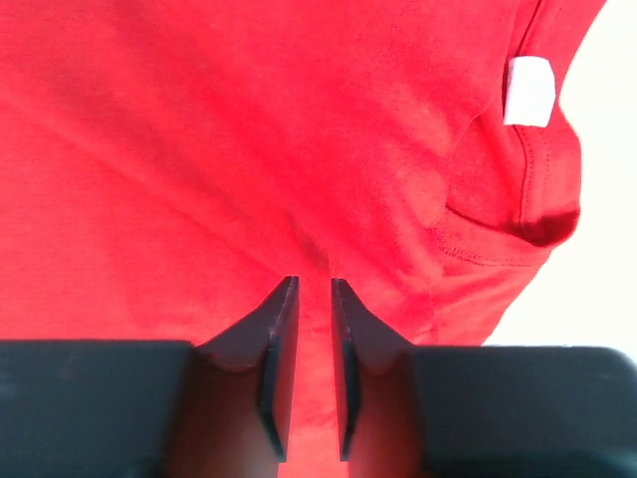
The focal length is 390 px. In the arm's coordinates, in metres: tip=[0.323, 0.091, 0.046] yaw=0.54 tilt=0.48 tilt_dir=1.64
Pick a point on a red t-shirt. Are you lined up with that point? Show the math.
Red t-shirt: at (200, 151)
Going straight down, the gripper lands at: (299, 253)
Gap right in the image ~ -0.037 m
Gap up in the image ~ 0.048 m
Image right, in the arm's axes = (cos(yaw), sin(yaw)) = (cos(0.54), sin(0.54)) = (0.858, 0.514)
Image up, in the arm's axes = (-sin(yaw), cos(yaw)) = (-0.514, 0.858)
Move = gap right * image right + gap up * image up = -0.037 * (0.858, 0.514) + 0.048 * (-0.514, 0.858) = (-0.056, 0.022) m
Target = tip + move = (0.323, 0.091) + (-0.056, 0.022) = (0.267, 0.113) m
Distance to move = sqrt((-0.056)**2 + 0.022**2) = 0.060 m
Lined up (within 0.02 m)? 0.060 >= 0.02, so no
